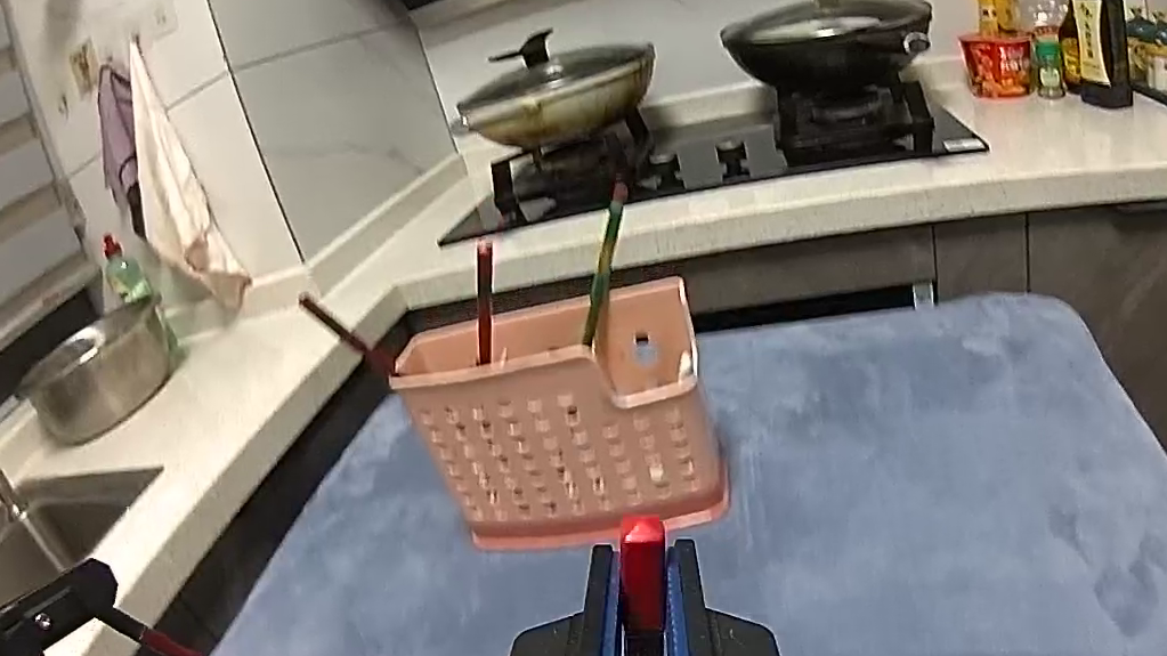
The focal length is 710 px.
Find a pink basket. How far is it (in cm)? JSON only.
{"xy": [549, 443], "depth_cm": 42.9}
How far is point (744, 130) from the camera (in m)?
1.092
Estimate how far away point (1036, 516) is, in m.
0.380
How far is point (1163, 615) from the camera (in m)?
0.292
